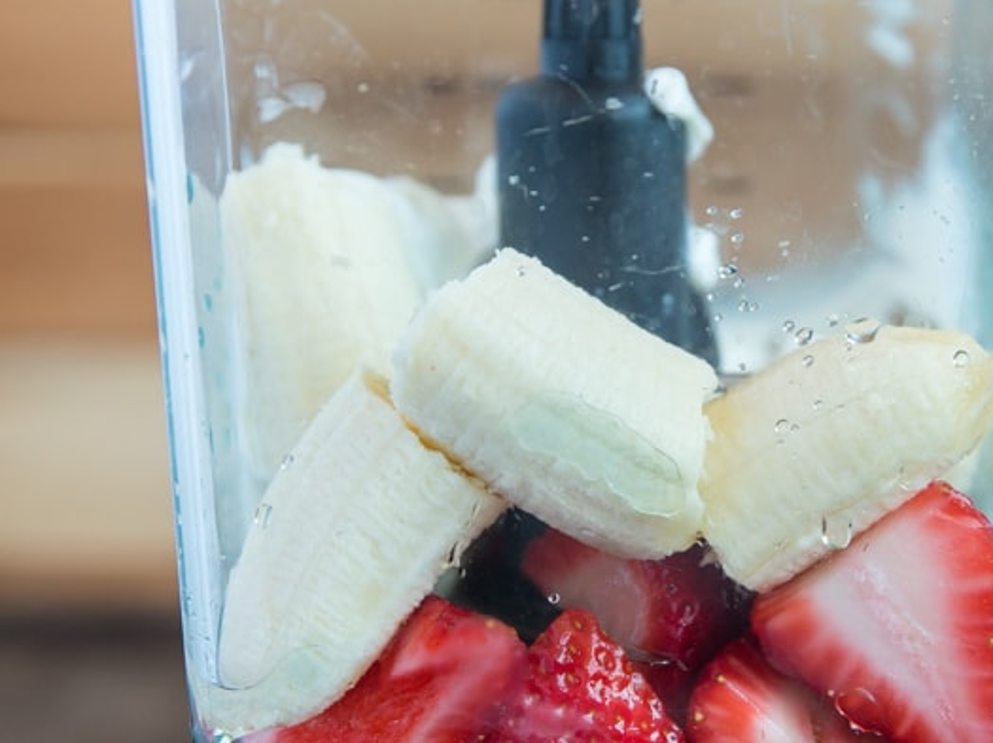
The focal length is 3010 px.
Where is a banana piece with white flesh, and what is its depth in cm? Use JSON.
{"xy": [337, 558], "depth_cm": 40.4}
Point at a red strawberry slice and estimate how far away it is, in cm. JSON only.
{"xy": [914, 643], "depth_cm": 41.1}
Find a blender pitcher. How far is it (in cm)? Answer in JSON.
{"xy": [623, 431], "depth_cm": 39.7}
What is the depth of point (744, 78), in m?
0.439
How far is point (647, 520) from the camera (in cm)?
40.3
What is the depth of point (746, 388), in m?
0.412
